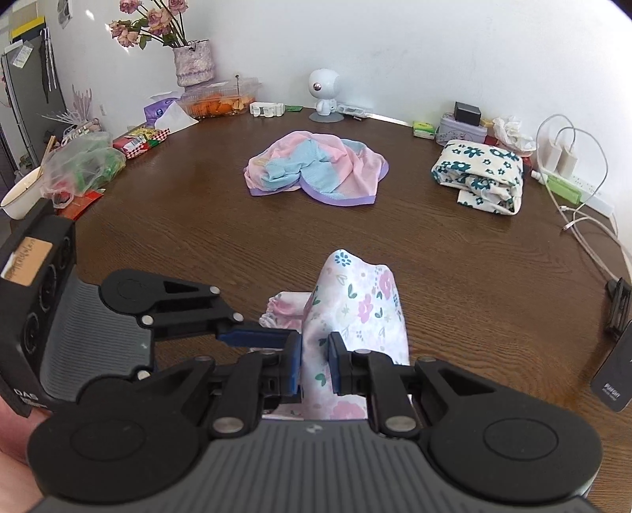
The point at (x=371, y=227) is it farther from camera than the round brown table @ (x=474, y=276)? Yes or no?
Yes
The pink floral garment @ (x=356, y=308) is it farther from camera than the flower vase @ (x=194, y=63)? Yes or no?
No
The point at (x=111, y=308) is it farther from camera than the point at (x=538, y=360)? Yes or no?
No
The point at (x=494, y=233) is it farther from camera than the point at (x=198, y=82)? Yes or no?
No
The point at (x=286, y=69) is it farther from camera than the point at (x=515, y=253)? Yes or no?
Yes
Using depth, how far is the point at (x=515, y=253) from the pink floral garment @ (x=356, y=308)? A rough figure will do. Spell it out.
Thirty-one centimetres
